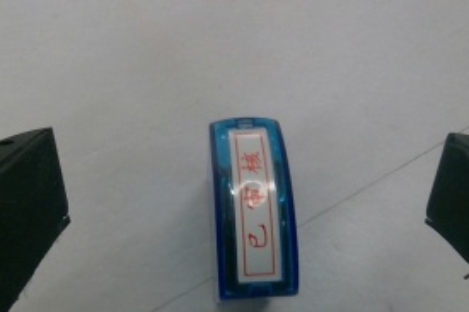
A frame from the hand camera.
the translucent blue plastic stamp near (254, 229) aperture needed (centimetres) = 1.8
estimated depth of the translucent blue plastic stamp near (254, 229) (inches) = 3.3
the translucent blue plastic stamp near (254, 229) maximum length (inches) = 1.8
